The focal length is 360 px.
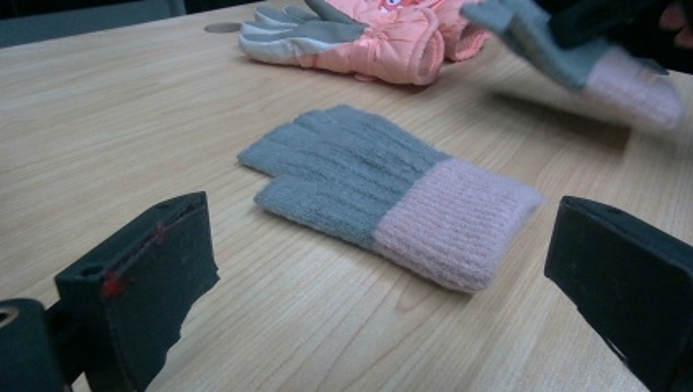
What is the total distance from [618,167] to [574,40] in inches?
3.50

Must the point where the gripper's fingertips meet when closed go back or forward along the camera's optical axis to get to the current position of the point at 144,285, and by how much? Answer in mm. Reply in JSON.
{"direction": "back", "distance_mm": 46}

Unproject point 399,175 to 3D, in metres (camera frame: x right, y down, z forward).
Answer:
(0.028, -0.011, 0.191)

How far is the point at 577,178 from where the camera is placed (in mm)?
216

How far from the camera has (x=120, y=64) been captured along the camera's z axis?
337 mm

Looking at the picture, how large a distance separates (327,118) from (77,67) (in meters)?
0.261

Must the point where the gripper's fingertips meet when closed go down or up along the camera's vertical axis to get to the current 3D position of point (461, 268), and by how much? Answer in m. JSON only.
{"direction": "down", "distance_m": 0.021}

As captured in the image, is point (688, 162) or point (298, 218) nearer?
point (298, 218)

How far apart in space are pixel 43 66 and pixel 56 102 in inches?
3.62

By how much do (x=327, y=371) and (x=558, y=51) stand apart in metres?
0.244

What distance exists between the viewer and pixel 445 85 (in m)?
0.320

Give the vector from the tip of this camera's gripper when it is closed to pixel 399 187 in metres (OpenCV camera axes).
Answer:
(0.018, -0.012, 0.069)

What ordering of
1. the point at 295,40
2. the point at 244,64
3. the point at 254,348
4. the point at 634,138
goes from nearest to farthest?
the point at 254,348 < the point at 634,138 < the point at 295,40 < the point at 244,64

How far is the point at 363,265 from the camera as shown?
16.0 cm

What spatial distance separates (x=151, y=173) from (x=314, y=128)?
10.2 cm

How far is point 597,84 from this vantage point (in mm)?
222

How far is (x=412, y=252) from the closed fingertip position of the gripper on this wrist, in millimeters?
45

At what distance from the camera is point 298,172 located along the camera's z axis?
198 mm

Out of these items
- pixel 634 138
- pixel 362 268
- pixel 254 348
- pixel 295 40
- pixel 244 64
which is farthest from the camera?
pixel 244 64

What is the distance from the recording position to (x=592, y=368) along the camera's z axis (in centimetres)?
12.7

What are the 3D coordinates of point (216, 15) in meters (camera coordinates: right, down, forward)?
(-0.178, -0.248, 0.483)

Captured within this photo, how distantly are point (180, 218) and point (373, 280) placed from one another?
94 millimetres

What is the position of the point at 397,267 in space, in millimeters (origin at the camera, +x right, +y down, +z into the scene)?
(23, 32, 160)

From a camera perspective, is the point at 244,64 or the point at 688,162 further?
the point at 244,64

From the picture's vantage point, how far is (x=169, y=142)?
0.233 meters

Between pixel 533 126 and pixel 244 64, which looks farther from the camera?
pixel 244 64

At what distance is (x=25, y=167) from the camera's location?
0.207 meters
